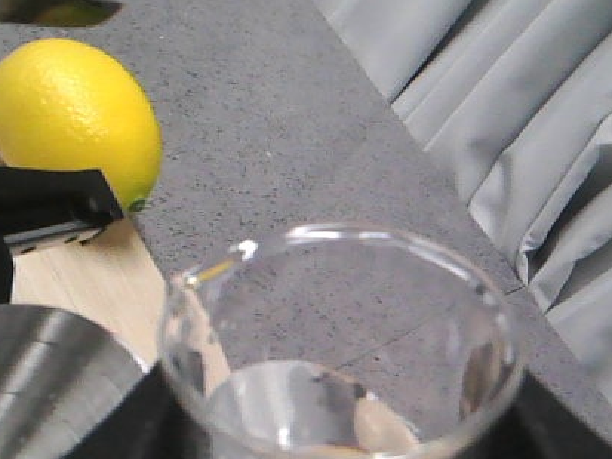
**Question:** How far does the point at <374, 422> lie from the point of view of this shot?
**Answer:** It's 13.0 centimetres away.

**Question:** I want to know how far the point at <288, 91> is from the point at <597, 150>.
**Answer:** 23.8 centimetres

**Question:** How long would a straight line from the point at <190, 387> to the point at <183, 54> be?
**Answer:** Just about 44.7 centimetres.

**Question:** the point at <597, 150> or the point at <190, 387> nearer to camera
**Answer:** The point at <190, 387>, by the look of it.

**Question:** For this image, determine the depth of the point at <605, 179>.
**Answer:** 53.9 centimetres from the camera.

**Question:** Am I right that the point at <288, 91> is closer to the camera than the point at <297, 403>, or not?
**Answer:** nope

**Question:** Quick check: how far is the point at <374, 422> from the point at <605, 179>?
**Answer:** The distance is about 46.7 centimetres.

